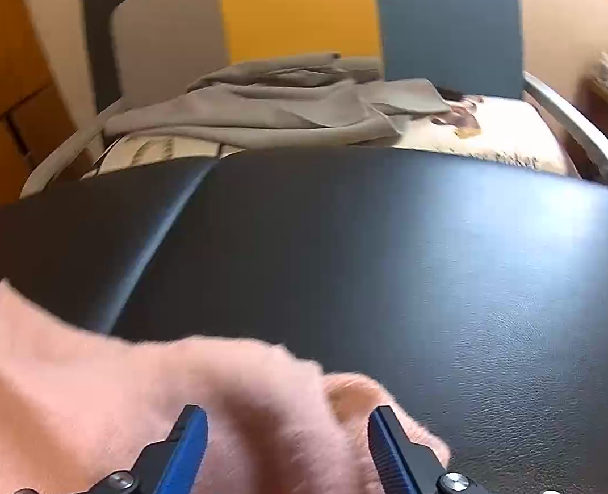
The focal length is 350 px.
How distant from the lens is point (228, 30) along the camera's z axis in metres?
0.78

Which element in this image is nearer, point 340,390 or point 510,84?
point 340,390

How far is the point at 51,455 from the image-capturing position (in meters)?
0.12

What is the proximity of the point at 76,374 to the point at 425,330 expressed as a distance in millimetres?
217

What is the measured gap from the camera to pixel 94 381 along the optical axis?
15.5cm

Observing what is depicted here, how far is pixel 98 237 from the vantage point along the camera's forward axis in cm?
35.1

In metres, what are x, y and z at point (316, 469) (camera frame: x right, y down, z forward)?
(0.006, 0.086, 0.118)

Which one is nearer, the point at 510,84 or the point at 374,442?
the point at 374,442

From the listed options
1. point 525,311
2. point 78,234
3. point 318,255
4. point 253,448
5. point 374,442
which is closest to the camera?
point 374,442

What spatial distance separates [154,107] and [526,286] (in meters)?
0.89

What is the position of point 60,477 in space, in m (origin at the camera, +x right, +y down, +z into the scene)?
(-0.117, 0.103, 0.109)

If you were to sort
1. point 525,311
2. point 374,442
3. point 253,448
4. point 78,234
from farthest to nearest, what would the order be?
point 78,234, point 525,311, point 253,448, point 374,442

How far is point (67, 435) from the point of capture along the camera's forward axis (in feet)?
0.40

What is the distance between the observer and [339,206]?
0.32 metres

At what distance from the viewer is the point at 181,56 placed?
0.84 meters

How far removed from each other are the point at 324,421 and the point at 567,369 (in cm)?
17.5

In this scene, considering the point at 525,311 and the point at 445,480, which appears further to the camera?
the point at 525,311

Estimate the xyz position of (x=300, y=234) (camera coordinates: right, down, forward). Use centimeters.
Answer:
(-0.3, -1.1, 29.9)

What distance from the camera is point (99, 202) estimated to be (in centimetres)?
41.5

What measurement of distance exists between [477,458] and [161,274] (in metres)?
0.27

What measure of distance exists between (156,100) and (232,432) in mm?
1037

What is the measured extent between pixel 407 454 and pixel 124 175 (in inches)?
19.85

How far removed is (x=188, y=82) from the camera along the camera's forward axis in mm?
885
